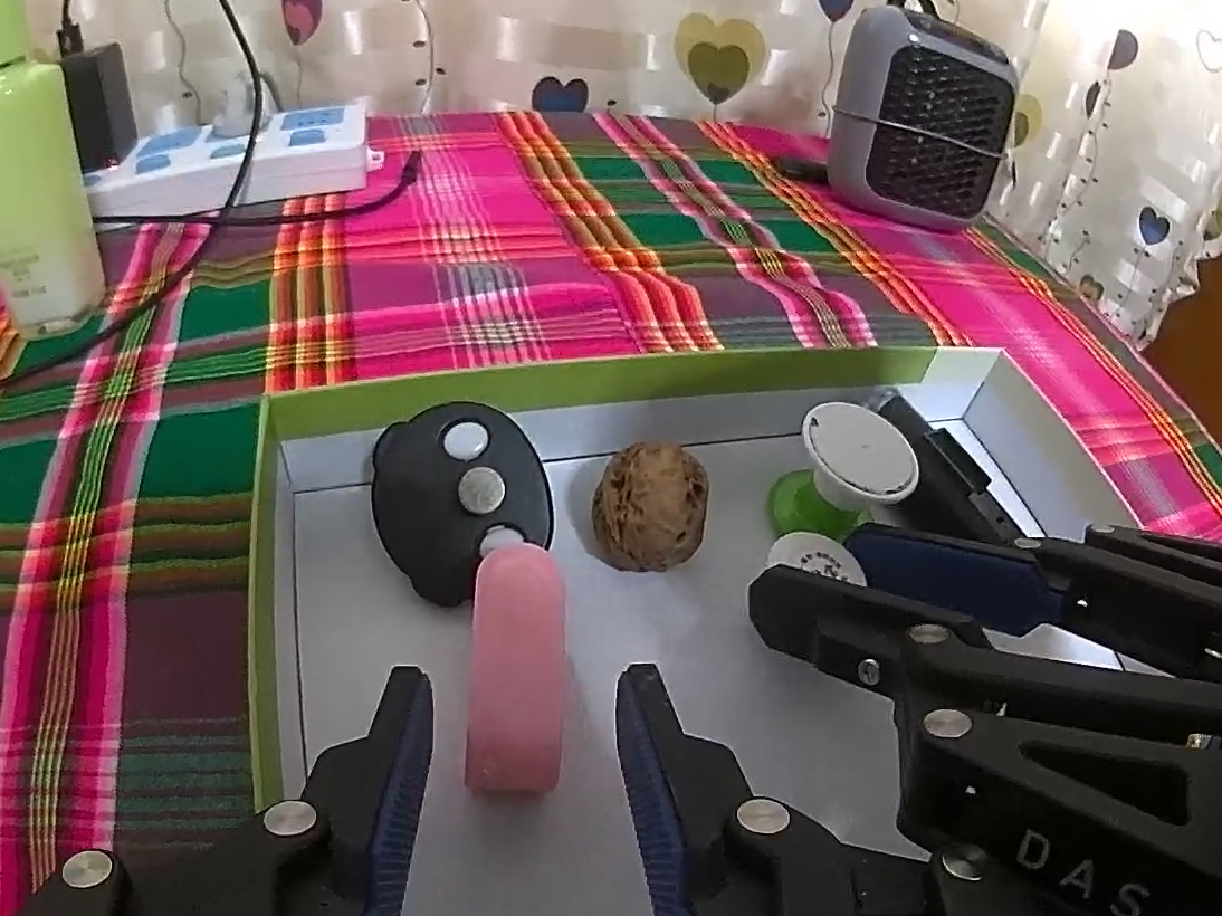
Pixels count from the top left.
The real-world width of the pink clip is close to 1.9 cm.
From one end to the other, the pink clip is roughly 4.9 cm.
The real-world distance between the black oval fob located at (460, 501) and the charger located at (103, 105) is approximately 29.8 cm.
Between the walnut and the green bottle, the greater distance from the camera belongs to the green bottle.
